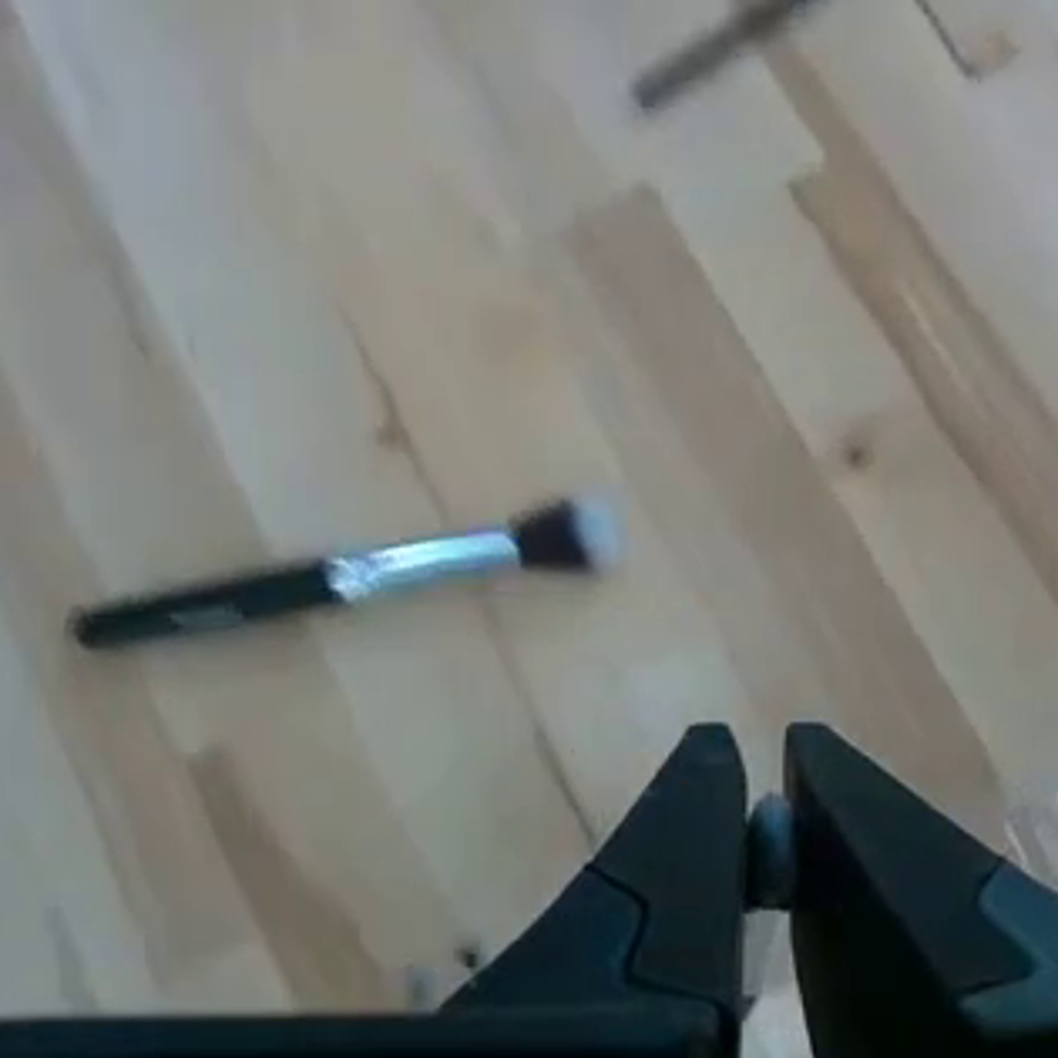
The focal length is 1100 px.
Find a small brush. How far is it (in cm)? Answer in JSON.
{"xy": [565, 535], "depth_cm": 27.0}
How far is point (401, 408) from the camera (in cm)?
28.8
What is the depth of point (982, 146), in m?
0.29
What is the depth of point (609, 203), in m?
0.29
